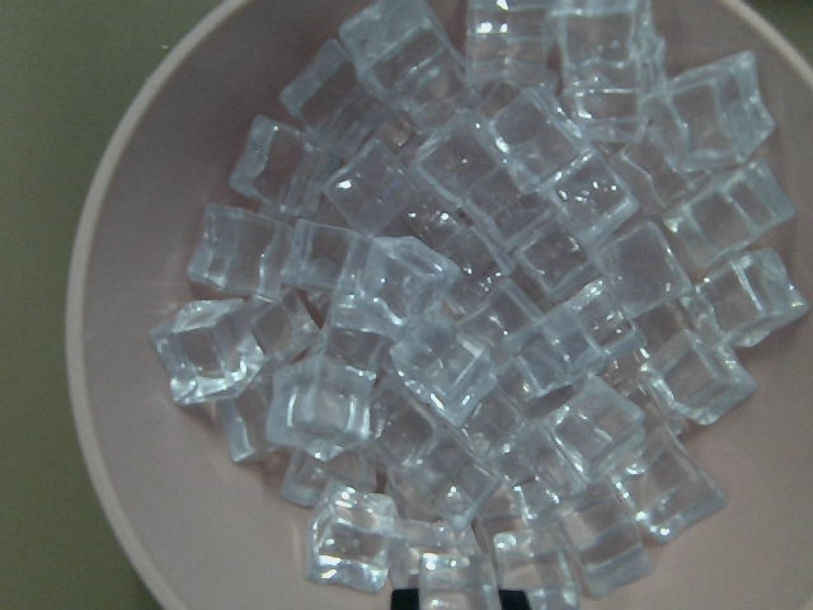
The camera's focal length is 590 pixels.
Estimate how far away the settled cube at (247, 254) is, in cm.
17.6
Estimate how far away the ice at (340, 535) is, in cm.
17.1
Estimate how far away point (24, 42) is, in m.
0.238
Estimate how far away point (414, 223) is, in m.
0.182
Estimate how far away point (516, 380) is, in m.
0.172
